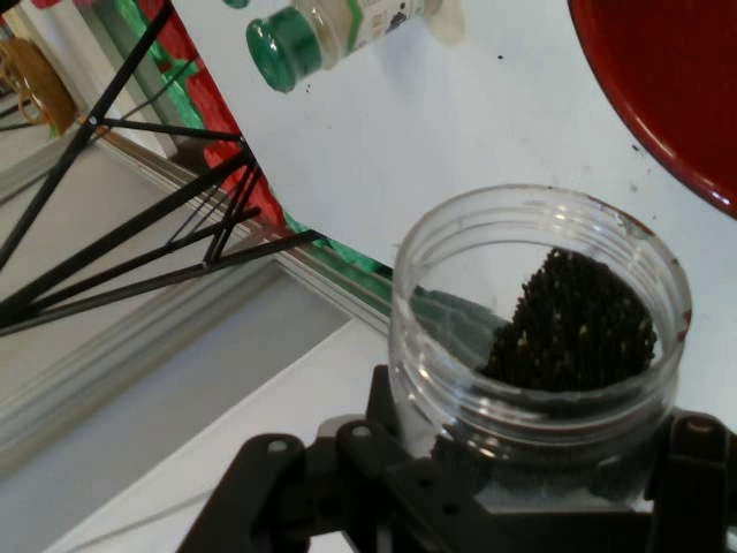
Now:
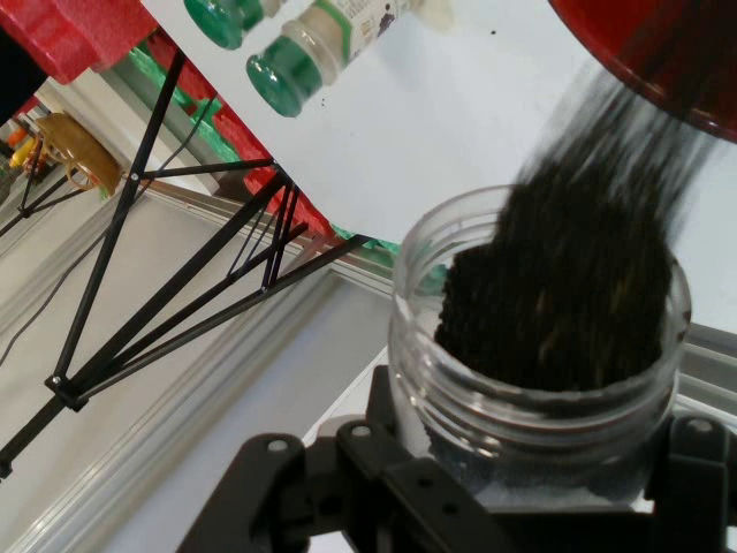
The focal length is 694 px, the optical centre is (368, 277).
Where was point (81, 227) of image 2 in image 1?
[22, 162]
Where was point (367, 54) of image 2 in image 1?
[369, 49]
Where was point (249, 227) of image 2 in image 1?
[199, 200]
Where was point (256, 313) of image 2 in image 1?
[189, 288]
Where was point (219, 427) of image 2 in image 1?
[126, 396]
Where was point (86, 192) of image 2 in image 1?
[35, 128]
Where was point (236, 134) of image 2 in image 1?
[207, 102]
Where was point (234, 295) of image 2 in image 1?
[171, 264]
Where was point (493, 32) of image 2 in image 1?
[500, 57]
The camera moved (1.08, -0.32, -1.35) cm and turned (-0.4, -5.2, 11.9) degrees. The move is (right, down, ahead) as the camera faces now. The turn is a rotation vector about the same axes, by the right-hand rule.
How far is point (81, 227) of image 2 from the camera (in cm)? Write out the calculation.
Same point in image 1: (22, 162)
Lens distortion: small
Without the rotation = (22, 162) rotated by (0.4, 5.2, -11.9) degrees = (81, 226)
Disparity in y = 226 − 227 = -1 px, too small to triangulate
Depth ≈ 236.3 cm
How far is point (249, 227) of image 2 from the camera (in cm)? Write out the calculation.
Same point in image 1: (199, 200)
Lens distortion: small
Without the rotation = (199, 200) rotated by (0.4, 5.2, -11.9) degrees = (252, 226)
Disparity in x = 252 − 249 = 3 px, too small to triangulate
Depth ≈ 158.6 cm
